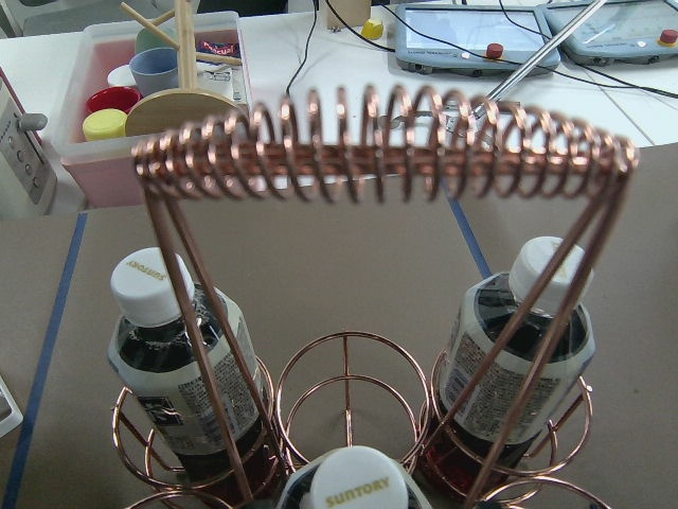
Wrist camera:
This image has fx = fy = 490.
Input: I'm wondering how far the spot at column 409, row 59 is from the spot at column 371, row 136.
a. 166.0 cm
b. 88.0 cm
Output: b
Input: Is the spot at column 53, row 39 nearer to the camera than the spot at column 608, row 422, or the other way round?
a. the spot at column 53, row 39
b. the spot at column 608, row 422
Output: b
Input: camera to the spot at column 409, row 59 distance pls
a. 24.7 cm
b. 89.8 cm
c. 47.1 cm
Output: b
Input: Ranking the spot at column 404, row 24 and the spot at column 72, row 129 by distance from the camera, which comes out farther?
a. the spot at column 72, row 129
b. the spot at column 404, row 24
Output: b
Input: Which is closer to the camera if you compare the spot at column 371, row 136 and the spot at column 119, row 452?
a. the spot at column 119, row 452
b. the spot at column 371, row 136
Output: b
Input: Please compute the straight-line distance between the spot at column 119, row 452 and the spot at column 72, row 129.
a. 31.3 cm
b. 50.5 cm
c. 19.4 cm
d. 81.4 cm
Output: b
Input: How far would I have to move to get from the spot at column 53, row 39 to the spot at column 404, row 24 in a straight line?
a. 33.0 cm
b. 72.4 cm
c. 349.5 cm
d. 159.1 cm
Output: b
